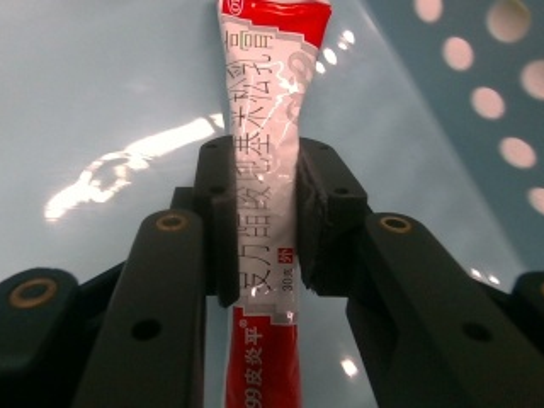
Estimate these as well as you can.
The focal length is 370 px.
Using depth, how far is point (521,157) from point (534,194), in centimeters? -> about 1.1 cm
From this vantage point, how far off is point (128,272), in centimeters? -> about 6.2 cm
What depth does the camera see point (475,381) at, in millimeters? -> about 48 mm
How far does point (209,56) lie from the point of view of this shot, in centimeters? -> about 11.2 cm
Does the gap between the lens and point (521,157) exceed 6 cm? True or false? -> true
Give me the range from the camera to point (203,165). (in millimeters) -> about 89 mm
